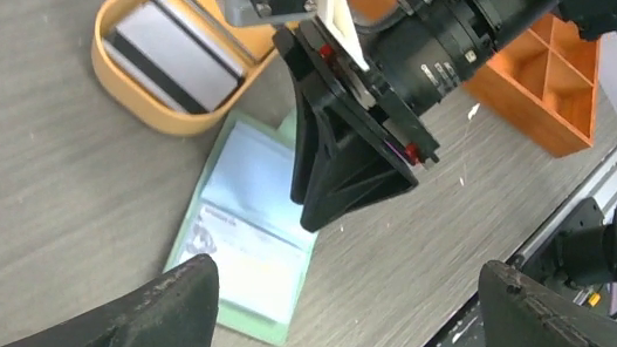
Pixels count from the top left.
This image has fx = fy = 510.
[request] Give me the depth of the orange oval tray located at (107,69).
a: 2829 mm
b: 672 mm
c: 1378 mm
d: 327 mm
[reply] d
[request] What's the horizontal offset of the orange oval tray located at (107,69) from the tool tip in this view?
a: 158 mm to the left
b: 158 mm to the right
[reply] a
